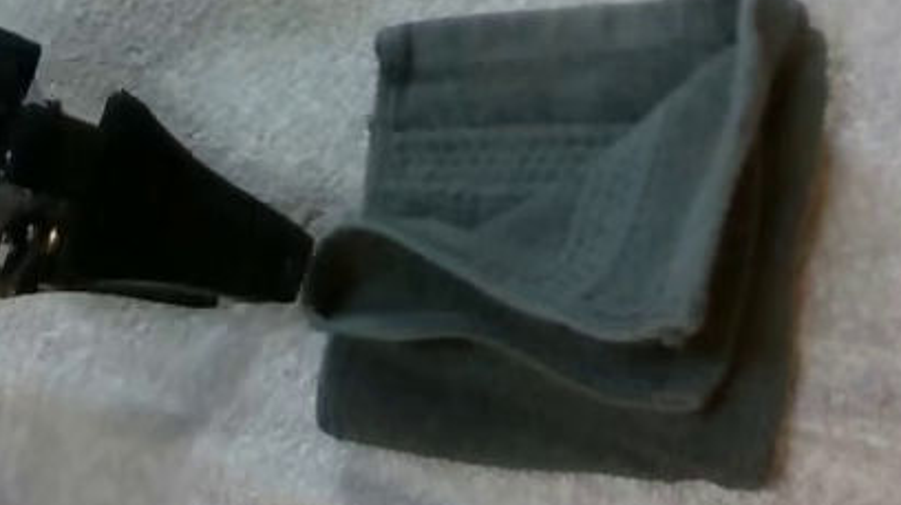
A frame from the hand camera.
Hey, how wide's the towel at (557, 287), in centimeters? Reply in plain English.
Measured across, the towel at (557, 287) comes to 14.0cm.
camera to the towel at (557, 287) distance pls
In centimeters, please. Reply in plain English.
Measured from the camera, the towel at (557, 287) is 40.6cm away.
